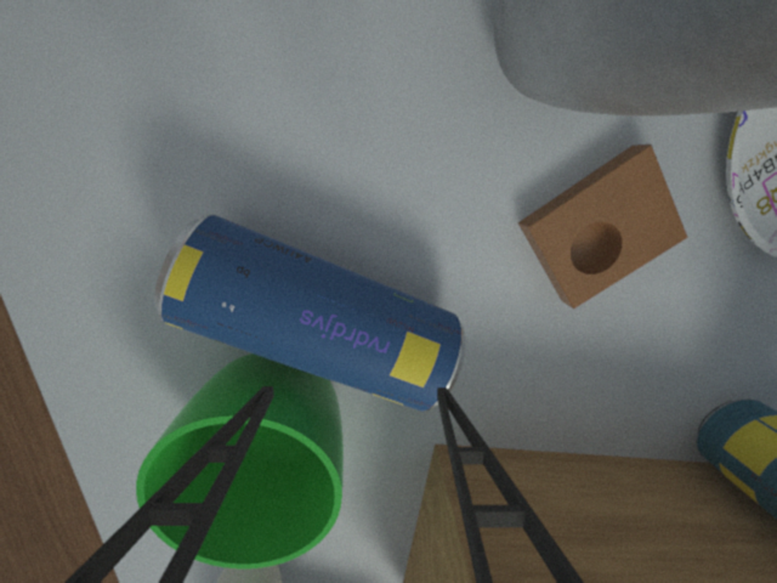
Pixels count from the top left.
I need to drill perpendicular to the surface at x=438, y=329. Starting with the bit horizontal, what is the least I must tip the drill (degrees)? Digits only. 35
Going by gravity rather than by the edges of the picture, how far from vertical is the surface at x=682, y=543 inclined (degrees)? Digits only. 0
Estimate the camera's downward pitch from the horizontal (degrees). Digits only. 70
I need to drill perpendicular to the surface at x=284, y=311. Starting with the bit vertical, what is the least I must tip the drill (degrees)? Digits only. 17
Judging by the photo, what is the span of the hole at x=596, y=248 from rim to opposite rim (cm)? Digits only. 3
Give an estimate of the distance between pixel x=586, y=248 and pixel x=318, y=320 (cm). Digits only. 15
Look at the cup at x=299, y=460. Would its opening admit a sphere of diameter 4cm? Yes.
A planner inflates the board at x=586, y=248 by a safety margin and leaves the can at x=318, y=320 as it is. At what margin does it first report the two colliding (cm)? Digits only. 6
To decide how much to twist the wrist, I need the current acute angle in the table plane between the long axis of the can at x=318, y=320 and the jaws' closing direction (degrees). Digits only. 24
